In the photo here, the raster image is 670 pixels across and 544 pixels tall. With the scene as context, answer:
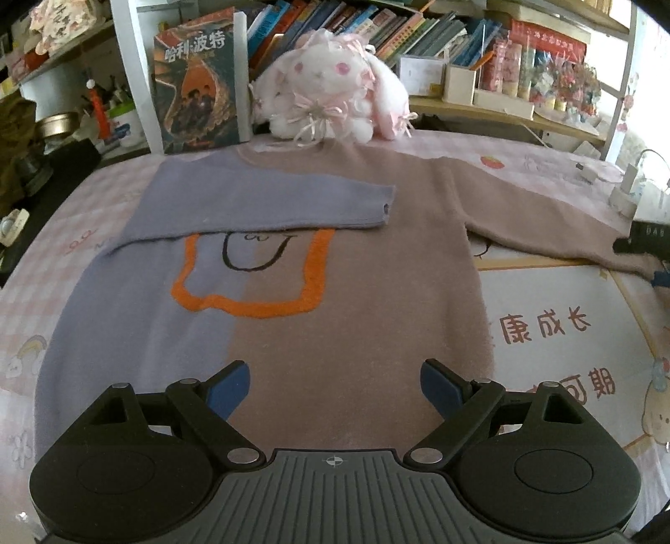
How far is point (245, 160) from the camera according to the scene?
384mm

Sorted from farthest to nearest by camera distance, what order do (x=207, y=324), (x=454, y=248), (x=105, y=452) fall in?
(x=454, y=248) > (x=207, y=324) > (x=105, y=452)

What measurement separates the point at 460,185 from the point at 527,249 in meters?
0.110

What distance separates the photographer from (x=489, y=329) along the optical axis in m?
0.205

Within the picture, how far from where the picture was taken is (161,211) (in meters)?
0.312

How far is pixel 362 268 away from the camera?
249mm

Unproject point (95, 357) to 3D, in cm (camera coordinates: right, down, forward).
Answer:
(-19.7, 5.7, 19.5)

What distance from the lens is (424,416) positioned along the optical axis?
169 mm

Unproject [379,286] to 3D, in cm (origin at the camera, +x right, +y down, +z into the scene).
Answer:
(3.3, -0.2, 23.7)

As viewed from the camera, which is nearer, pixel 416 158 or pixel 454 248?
pixel 454 248

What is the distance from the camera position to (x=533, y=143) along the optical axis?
48.1 cm

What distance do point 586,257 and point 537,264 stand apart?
7.8cm

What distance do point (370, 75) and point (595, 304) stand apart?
0.385 metres

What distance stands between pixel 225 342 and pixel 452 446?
0.581ft

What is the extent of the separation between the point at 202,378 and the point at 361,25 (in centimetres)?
56.7

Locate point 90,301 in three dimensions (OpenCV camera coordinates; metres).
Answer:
(-0.241, 0.013, 0.238)

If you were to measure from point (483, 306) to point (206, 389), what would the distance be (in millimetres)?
199

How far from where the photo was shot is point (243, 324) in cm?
21.6

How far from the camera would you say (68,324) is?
226 mm

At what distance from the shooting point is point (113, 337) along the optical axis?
207 millimetres

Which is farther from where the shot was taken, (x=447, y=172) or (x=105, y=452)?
(x=447, y=172)

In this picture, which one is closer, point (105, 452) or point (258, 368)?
point (105, 452)

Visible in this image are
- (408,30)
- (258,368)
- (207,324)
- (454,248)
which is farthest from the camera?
(408,30)
